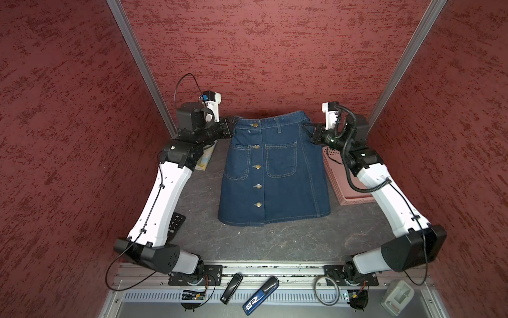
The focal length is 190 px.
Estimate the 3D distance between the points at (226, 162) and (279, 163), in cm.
20.5
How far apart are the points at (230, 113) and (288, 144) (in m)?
0.532
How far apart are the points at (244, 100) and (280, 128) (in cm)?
42.6
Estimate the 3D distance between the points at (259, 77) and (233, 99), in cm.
19.0
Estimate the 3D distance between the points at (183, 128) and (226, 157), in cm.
26.3
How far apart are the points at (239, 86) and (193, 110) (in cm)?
57.6
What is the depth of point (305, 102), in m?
1.064
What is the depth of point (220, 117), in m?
0.575
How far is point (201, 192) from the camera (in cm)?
99.0
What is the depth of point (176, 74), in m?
0.942
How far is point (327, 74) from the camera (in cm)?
93.3
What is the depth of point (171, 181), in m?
0.434
